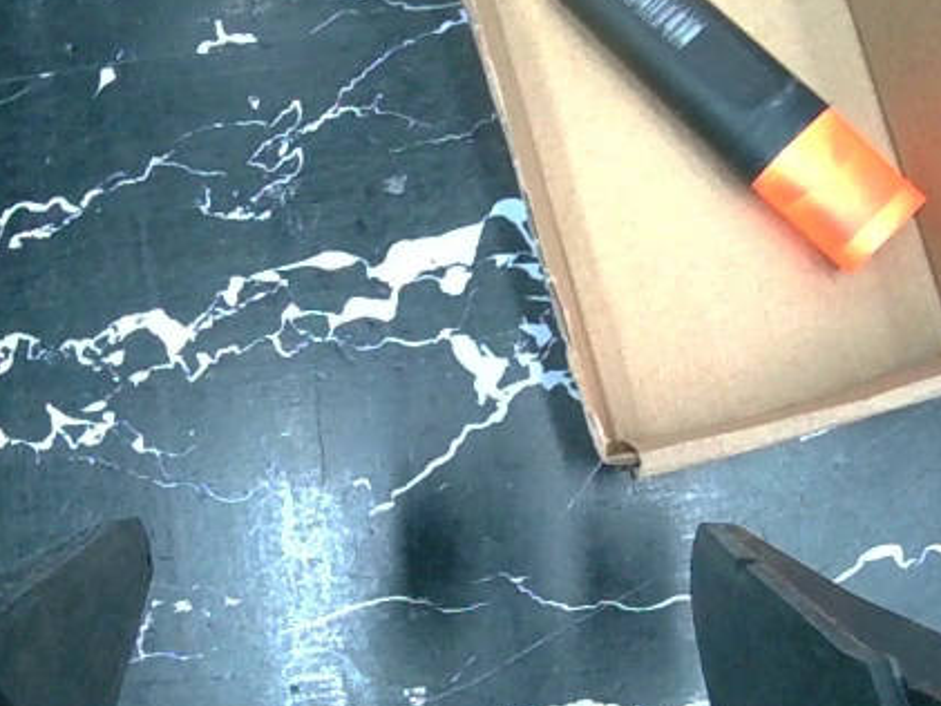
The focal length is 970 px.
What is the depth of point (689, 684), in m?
0.244
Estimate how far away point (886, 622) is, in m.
0.099
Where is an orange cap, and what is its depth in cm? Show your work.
Location: (832, 184)
Edges: (789, 145), (888, 238)
Size in pixels = √((888 − 789)² + (238 − 145)²) = 136 px
True size ≈ 3.2 cm
Distance = focal length × true size ÷ size in pixels = 970 × 3.2 ÷ 136 = 22.8 cm
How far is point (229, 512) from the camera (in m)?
0.257
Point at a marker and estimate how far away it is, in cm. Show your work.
Location: (785, 139)
Edges: (697, 131), (769, 55)
Size in pixels = √((769 − 697)² + (131 − 55)²) = 105 px
True size ≈ 2.4 cm
Distance = focal length × true size ÷ size in pixels = 970 × 2.4 ÷ 105 = 22.2 cm
